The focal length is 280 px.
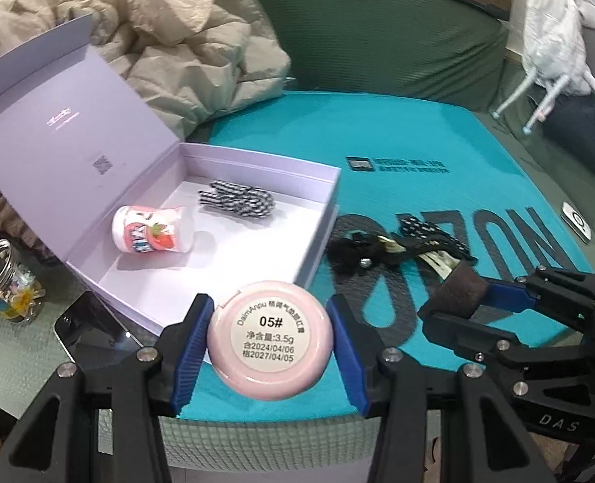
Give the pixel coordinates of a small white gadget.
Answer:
(576, 219)

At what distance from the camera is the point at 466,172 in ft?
1.432

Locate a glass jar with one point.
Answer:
[4, 281]

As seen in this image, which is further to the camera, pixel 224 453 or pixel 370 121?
pixel 370 121

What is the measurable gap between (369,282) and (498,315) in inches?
6.56

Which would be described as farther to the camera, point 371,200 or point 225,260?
point 371,200

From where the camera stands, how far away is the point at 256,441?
0.643 ft

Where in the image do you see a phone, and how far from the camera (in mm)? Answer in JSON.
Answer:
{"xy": [96, 334], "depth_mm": 221}

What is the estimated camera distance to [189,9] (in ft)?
1.154

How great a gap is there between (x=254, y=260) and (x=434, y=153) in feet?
1.286

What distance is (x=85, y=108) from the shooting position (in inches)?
9.64

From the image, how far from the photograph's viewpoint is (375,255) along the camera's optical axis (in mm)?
294

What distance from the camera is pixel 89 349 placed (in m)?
0.210

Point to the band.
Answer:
[461,286]

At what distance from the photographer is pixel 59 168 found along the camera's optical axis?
219 mm

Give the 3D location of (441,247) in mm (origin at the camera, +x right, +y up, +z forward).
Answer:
(157, -8, 281)

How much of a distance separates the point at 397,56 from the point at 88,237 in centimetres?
76.4

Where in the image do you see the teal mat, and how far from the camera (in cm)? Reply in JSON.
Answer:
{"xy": [418, 141], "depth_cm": 48.7}

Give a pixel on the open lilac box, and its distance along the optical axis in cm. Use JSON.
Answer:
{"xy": [321, 224], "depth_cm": 26.4}

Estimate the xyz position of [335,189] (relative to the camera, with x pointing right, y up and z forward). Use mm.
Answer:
(41, 55, 295)

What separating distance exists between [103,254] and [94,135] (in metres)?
0.144

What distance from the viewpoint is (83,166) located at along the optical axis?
241mm

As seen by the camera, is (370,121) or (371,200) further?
(370,121)
